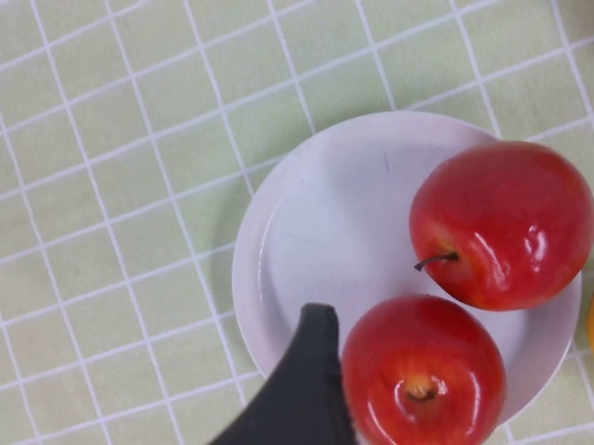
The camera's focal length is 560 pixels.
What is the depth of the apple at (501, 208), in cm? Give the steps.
Actual size ≈ 7.6 cm
Edge pixels: (501, 141), (501, 310)
Apparent size = 310 - 141 = 169 px
Distance = focal length · actual size / apparent size = 560 · 7.6 / 169 = 25.2 cm
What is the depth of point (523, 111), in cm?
30.8
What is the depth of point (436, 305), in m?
0.261
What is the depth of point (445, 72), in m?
0.316
